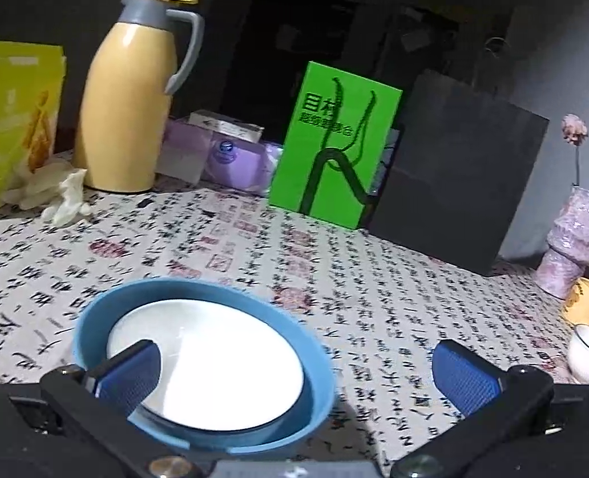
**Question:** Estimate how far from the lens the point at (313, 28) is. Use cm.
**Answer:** Its depth is about 414.4 cm.

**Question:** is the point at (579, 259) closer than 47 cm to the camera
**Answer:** no

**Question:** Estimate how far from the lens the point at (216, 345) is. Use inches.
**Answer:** Looks like 11.4 in.

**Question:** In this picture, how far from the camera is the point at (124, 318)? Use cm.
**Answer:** The point at (124, 318) sits about 24.6 cm away.

